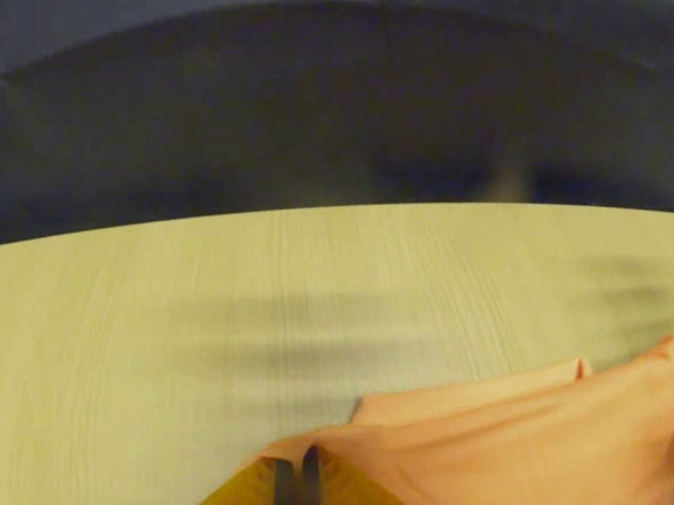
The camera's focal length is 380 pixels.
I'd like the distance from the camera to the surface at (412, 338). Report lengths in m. Depth: 0.254 m.
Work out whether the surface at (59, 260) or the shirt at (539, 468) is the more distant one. The surface at (59, 260), I'd say.
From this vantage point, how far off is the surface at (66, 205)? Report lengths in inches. 11.7 in from the camera.
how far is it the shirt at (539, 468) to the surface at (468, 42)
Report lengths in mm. Somewhere around 314 mm.
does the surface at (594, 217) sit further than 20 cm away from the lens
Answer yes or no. yes
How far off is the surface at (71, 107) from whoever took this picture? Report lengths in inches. I'd estimate 8.9 in.
